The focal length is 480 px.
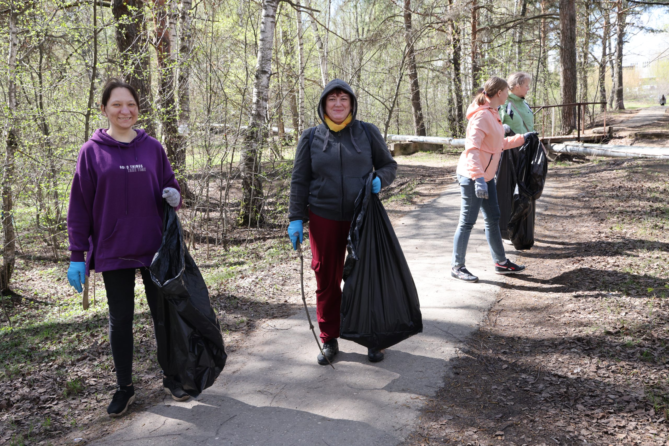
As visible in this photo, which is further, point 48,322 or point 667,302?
point 48,322

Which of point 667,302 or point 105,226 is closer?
point 105,226

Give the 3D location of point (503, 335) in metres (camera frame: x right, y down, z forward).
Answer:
(1.32, 0.89, 3.78)

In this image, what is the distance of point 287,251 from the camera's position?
7109mm

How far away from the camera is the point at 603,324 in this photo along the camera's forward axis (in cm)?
374

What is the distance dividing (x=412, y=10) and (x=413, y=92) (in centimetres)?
282

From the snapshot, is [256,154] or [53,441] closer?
[53,441]

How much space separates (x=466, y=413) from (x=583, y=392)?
764 millimetres

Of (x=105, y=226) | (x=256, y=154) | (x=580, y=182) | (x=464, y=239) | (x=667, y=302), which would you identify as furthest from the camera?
(x=580, y=182)

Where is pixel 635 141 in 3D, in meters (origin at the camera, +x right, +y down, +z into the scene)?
(9.00, -2.45, 14.40)

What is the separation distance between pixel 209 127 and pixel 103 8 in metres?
9.15

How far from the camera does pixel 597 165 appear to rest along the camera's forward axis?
1155cm

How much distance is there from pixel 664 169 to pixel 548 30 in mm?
10058

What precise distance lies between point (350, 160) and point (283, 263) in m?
3.33

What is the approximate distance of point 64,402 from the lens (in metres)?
3.19

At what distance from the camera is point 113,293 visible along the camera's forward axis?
2762 millimetres

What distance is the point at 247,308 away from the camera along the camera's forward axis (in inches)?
185

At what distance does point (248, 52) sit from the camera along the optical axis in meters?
8.25

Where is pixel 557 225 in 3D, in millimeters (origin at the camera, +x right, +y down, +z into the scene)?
(3230, 36, 6984)

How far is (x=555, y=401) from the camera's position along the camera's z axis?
2.81 m

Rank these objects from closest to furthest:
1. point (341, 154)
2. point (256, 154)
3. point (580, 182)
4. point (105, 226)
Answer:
1. point (105, 226)
2. point (341, 154)
3. point (256, 154)
4. point (580, 182)

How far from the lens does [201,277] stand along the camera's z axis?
2822 millimetres

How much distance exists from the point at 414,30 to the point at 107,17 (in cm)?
874
